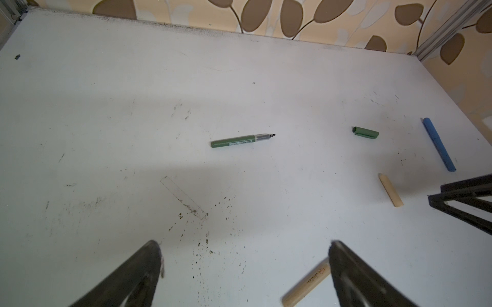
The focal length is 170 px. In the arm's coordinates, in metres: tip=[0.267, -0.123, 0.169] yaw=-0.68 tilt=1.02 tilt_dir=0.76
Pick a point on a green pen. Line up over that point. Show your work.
Green pen: at (228, 142)
Where the gripper would land: (218, 259)
Error right in the image ≈ 0.004 m
Error up in the image ≈ 0.165 m
Image right, in the arm's axes = (cos(yaw), sin(yaw)) = (cos(-0.68), sin(-0.68)) = (0.778, -0.629)
Image up, in the arm's axes = (-sin(yaw), cos(yaw)) = (0.629, 0.778)
Move = error right × image right + error up × image up = 0.004 × (0.778, -0.629) + 0.165 × (0.629, 0.778) = (0.107, 0.126) m
Target = tip + move = (0.267, -0.123) + (0.107, 0.126) = (0.374, 0.003) m
Length of the move = √(0.107² + 0.126²) = 0.165 m
Lined up before the move (within 0.02 m)? 0.165 ≥ 0.02, so no
